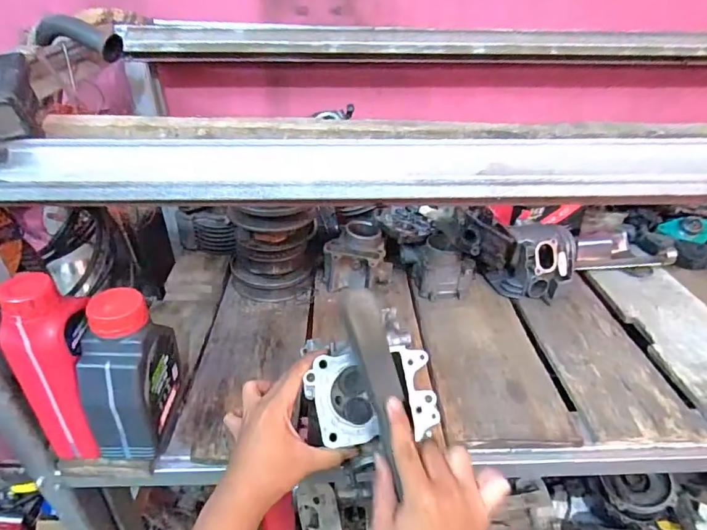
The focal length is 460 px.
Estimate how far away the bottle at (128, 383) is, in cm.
50.9
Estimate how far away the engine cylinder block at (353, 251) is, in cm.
81.8
